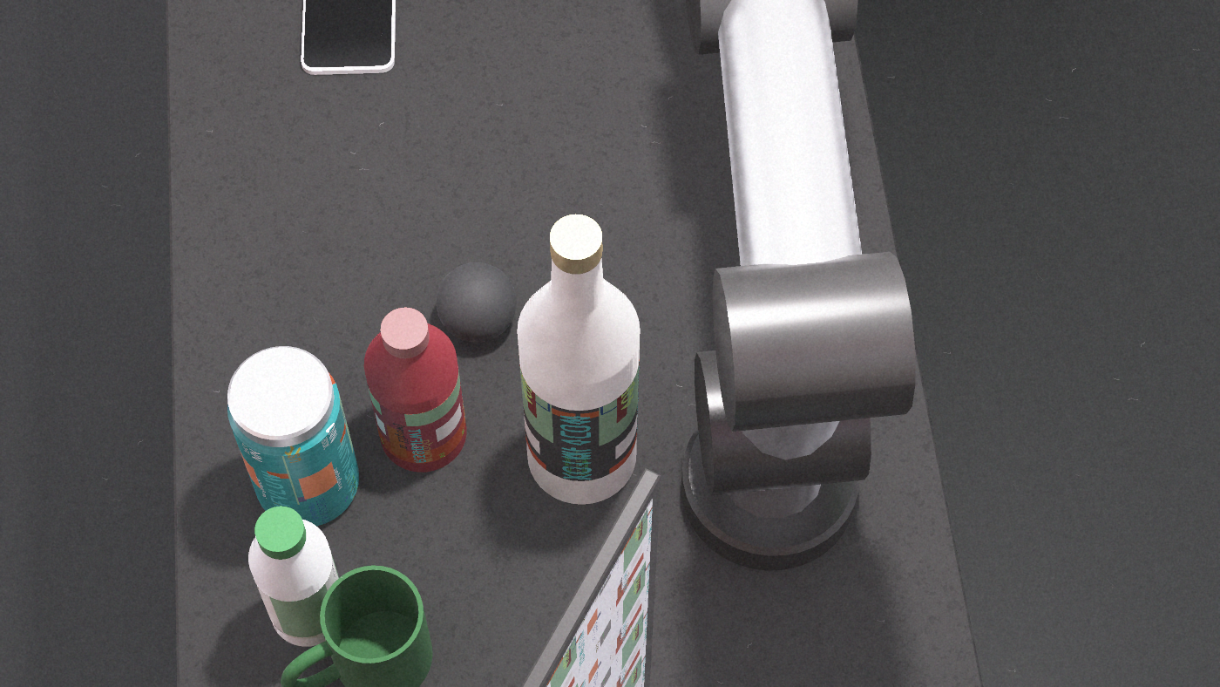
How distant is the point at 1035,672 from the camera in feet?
6.87

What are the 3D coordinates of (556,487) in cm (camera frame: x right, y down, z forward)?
(-3.6, 9.8, 145.2)

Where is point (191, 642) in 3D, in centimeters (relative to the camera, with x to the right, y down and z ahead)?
(-27.9, 19.9, 142.2)

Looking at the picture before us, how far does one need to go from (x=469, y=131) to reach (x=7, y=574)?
82.9cm

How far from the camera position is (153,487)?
218.4cm

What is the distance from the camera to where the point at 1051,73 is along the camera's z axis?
2418 millimetres

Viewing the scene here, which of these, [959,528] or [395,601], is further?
[959,528]

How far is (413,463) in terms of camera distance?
4.811 feet

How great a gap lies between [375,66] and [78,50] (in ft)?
3.03

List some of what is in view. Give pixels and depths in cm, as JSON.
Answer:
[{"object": "bottle", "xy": [416, 392], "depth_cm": 137.7}]

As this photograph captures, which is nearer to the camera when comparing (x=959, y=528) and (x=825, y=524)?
(x=825, y=524)

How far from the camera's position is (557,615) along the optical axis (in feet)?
4.70

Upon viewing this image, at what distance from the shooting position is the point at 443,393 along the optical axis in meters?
1.39

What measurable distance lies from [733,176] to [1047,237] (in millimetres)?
1126

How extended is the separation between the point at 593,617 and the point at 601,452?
0.43 m

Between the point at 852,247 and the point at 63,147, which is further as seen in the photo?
the point at 63,147

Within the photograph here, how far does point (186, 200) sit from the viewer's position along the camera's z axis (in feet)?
5.18

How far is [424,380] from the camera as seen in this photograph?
1.38 m
